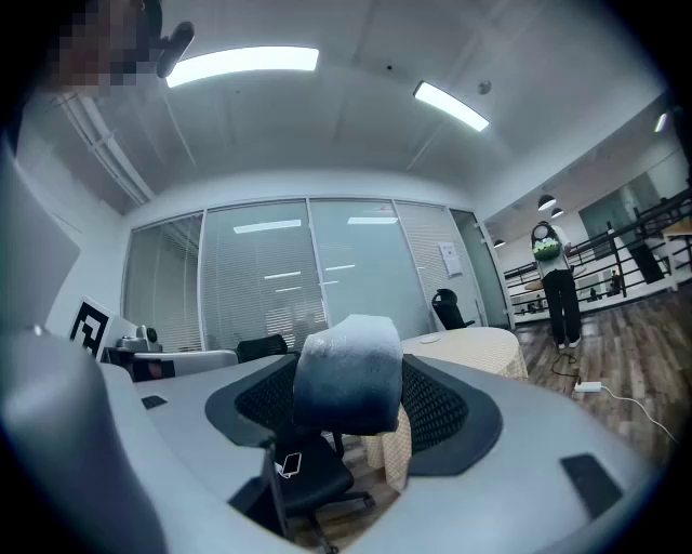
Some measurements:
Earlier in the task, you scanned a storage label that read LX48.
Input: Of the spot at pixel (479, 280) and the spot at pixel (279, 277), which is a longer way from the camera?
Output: spot at pixel (479, 280)
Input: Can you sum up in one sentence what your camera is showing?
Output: My camera shows a fisheye view of an office with glass partitions, office chairs and a cloth-covered table, with a person standing off to the right.
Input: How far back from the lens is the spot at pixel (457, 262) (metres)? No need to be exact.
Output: 2.0
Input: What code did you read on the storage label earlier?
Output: The storage label read LX48.
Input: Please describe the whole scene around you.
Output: I'm in a bright indoor office with long ceiling lights, a wood-look floor and a row of glass partitions with blinds behind some of them. A black office chair with a phone on its seat is in front of me, near a round table with a patterned cloth. To the right, a person in dark trousers stands near a black railing, and a white cable runs across the floor.
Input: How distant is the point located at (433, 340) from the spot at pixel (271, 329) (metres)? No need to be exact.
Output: 1.3
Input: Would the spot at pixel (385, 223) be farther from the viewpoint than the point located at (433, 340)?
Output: yes
